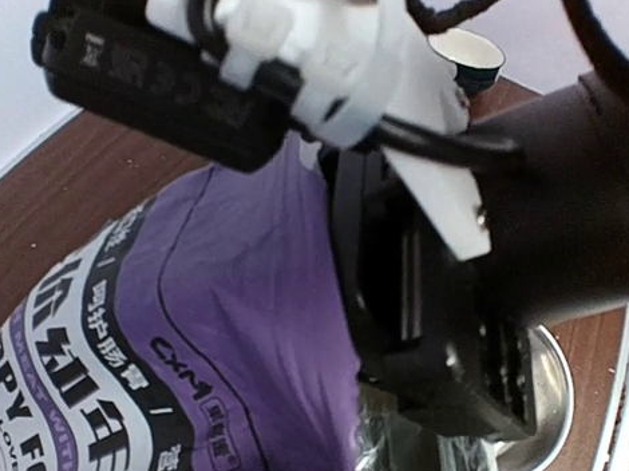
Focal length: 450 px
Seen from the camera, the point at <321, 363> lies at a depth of 8.9 cm.
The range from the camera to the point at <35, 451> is 14.2 cm.
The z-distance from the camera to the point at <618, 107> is 7.6 cm.
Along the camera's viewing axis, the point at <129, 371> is 12.4 cm out.
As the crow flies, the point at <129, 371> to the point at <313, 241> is 7.1 cm.
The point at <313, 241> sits 10.3 cm from the camera.
